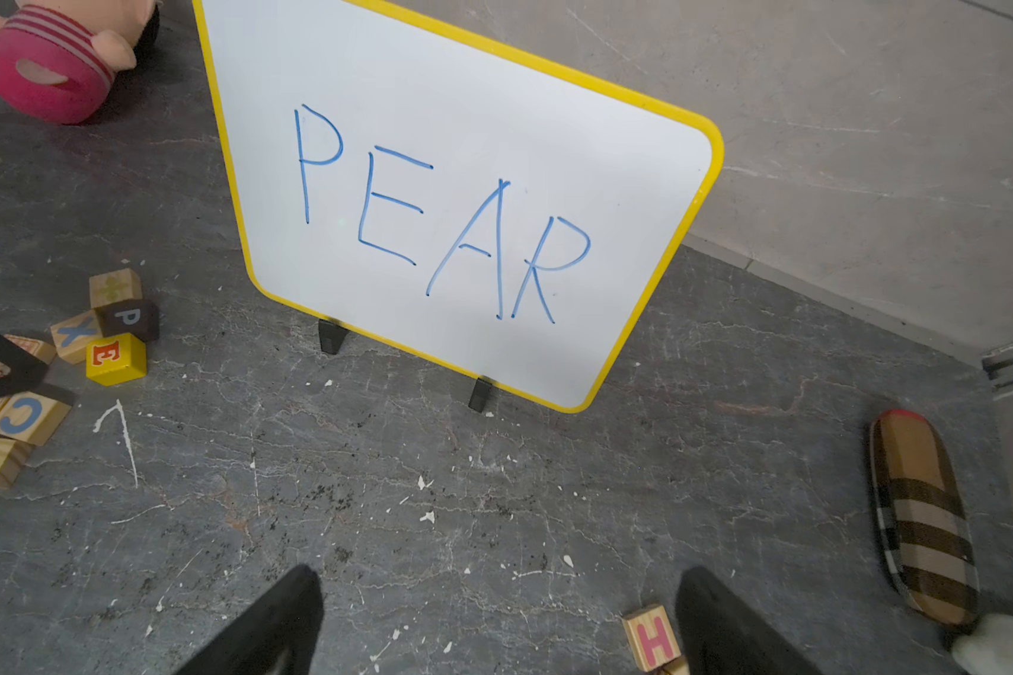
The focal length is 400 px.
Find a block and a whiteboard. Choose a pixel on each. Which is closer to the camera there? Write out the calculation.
Block: at (652, 638), depth ≈ 28.1 cm
Whiteboard: at (470, 196), depth ≈ 24.7 cm
Compare the depths: 24.7 < 28.1
Closer to the camera: whiteboard
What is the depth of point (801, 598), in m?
0.318
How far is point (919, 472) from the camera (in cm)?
33.5
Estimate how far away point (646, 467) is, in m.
0.344
